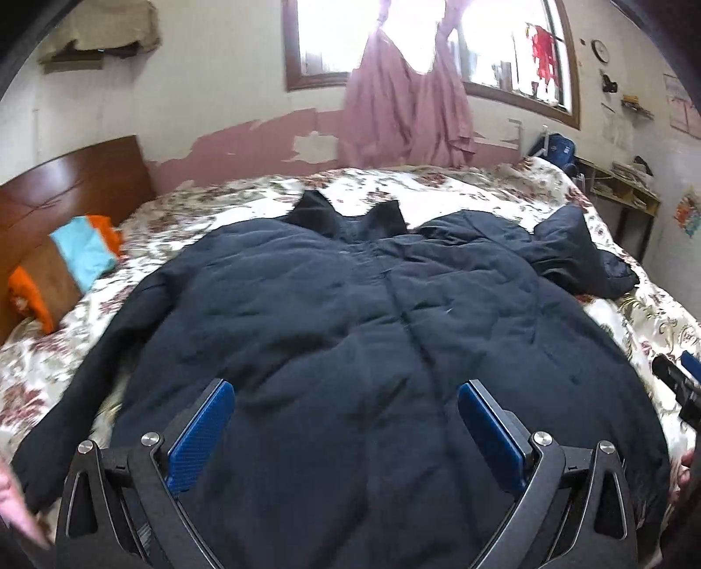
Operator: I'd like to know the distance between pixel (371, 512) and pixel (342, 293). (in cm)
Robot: 22.8 centimetres
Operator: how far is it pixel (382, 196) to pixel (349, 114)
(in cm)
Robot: 56.7 centimetres
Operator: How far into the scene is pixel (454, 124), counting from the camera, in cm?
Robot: 98.5 centimetres
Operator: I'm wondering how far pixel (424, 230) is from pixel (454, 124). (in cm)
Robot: 97.2 centimetres
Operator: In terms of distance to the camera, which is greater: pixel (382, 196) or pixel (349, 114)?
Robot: pixel (349, 114)
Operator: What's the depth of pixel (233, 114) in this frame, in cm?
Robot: 101.4 centimetres
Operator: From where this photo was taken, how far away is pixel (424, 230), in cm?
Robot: 44.8 centimetres
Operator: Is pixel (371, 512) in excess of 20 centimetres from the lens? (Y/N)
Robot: N
